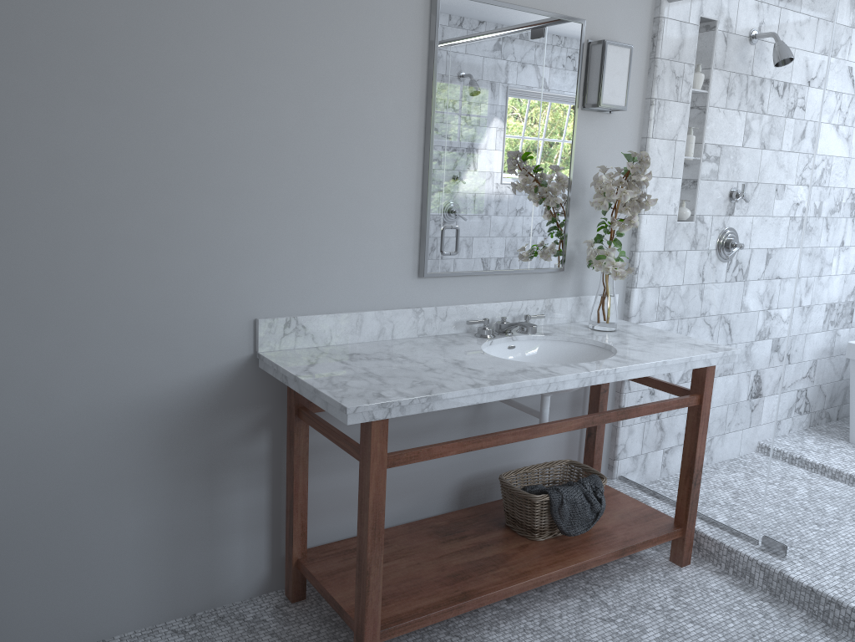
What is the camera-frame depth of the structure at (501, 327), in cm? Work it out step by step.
Opposite edges: (476, 330), (537, 326)
Actual span across the view ~ 23.4 cm
Span in pixels = sqrt((537 - 476)**2 + (330 - 326)**2) = 61 px
Focal length ~ 740 px
Distance from the camera = focal length * actual span / span in pixels = 740 * 23.4 / 61 = 283.9 cm
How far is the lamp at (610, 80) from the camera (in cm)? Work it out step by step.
Opposite edges: (609, 41), (603, 111)
Actual span across the view ~ 28.1 cm
Span in pixels = sqrt((609 - 603)**2 + (111 - 41)**2) = 70 px
Distance from the camera = focal length * actual span / span in pixels = 740 * 28.1 / 70 = 297.1 cm
